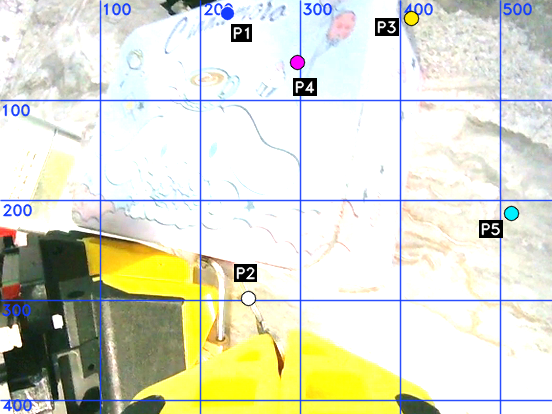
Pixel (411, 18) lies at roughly 21.7 centimeters from the camera.
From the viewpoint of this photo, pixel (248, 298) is 22.2 centimeters away.
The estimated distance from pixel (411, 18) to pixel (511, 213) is 12.7 centimeters.
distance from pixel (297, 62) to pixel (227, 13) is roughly 6.0 centimeters
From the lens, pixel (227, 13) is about 18.6 centimeters away.
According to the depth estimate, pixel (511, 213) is 16.2 centimeters from the camera.
